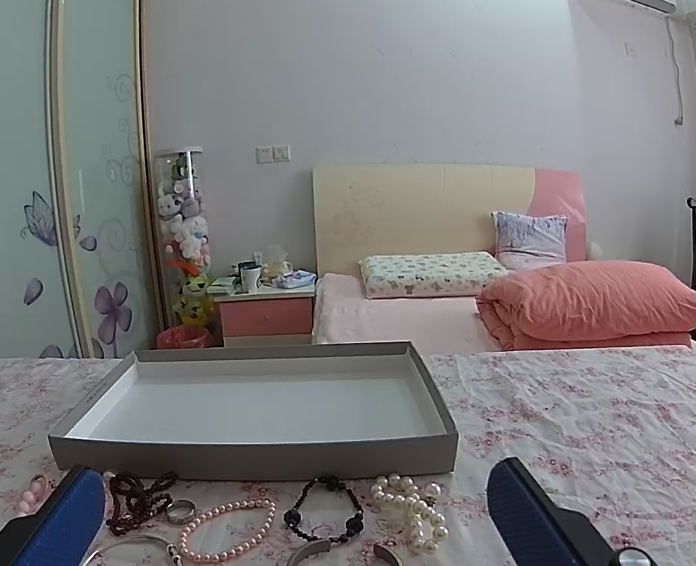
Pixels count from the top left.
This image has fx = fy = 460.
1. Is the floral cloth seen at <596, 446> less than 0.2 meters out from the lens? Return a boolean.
False
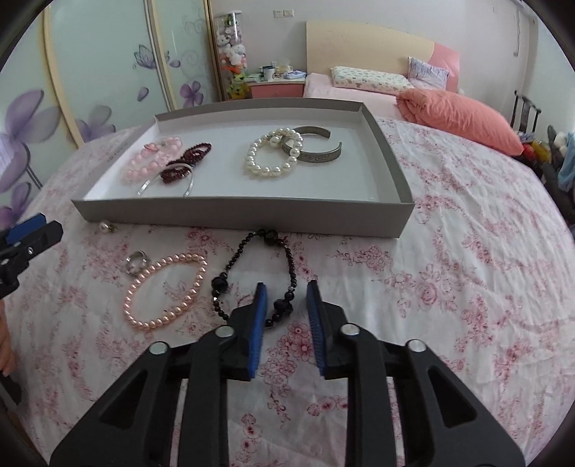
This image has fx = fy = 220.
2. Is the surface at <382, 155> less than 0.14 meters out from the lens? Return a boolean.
False
